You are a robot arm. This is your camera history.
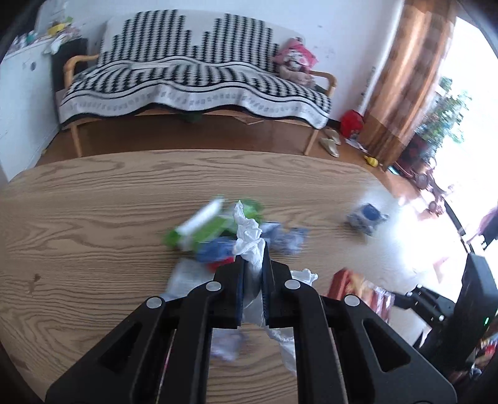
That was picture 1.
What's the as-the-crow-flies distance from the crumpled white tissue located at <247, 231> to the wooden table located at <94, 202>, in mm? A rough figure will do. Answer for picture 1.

Around 293 mm.

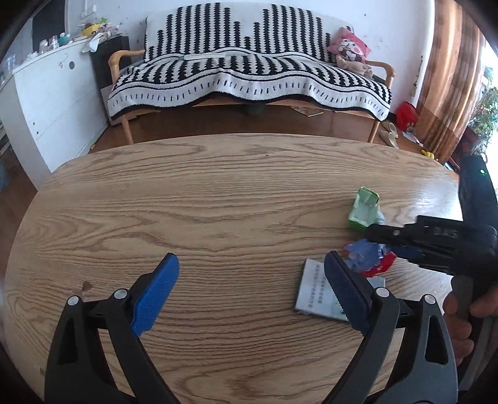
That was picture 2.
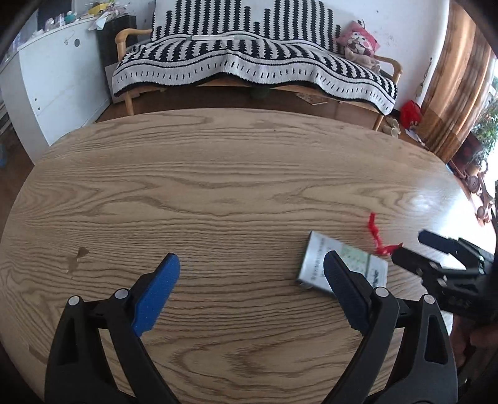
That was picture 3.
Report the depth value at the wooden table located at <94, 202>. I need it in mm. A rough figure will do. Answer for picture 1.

Around 245 mm.

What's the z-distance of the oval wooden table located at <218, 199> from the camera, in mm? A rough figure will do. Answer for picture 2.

Around 243 mm.

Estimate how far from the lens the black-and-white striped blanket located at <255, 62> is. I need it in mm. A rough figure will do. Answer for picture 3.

Around 710 mm.

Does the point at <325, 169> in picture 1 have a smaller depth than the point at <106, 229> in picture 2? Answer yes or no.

No.

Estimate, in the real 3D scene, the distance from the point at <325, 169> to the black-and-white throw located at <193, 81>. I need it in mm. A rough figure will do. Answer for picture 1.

Around 758 mm.

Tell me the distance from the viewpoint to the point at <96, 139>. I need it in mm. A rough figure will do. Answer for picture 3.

Around 263 mm.

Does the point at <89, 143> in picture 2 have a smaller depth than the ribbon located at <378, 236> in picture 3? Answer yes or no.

No.

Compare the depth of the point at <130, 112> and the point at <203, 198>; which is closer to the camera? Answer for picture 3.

The point at <203, 198>.

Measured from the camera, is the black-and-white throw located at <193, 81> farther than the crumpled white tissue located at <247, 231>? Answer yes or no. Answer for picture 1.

Yes.

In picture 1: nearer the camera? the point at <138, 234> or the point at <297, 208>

The point at <138, 234>.

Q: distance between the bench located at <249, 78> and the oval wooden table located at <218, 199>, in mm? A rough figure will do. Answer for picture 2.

Around 764 mm.

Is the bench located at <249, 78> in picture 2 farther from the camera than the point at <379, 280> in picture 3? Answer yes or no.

Yes.

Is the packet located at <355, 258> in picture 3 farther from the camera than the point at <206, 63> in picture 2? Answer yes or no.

No.

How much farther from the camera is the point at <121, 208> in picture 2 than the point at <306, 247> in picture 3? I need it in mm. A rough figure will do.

48 mm.

